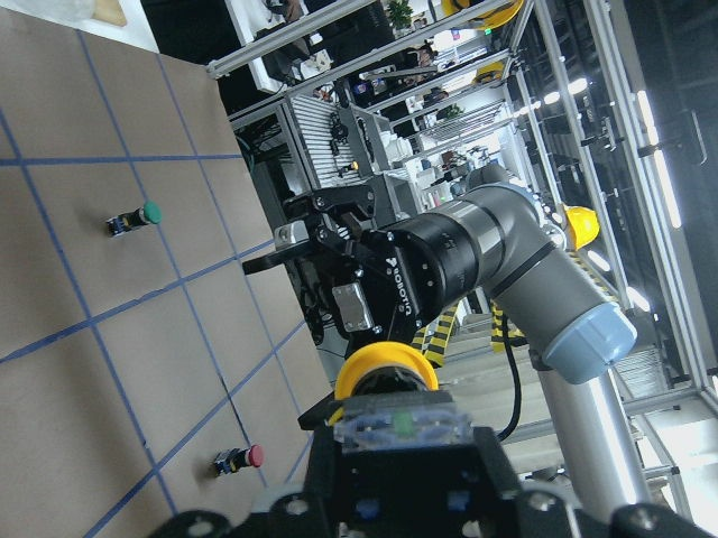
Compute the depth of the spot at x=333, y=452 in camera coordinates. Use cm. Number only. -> 13.8
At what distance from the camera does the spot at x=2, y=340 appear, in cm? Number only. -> 60.6
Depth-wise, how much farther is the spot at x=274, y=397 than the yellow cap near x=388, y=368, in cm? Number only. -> 89.1
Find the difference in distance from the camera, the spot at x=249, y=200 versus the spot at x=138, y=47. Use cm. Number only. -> 22.8
